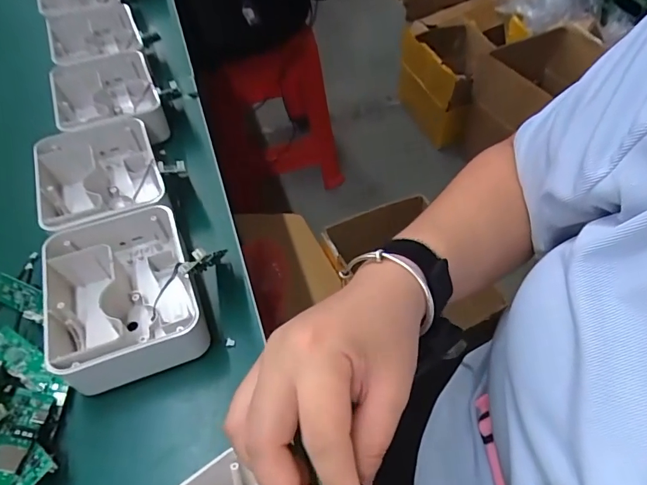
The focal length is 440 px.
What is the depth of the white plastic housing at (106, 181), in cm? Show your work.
Edges: (35, 194), (155, 159)
True size ≈ 11.5 cm
Apparent size = √((155 - 35)² + (194 - 159)²) = 125 px
Depth = focal length · true size / apparent size = 440 · 11.5 / 125 = 40.5 cm
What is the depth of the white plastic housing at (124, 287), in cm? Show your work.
Edges: (86, 223), (135, 381)
True size ≈ 12.5 cm
Apparent size = √((135 - 86)² + (381 - 223)²) = 165 px
Depth = focal length · true size / apparent size = 440 · 12.5 / 165 = 33.3 cm
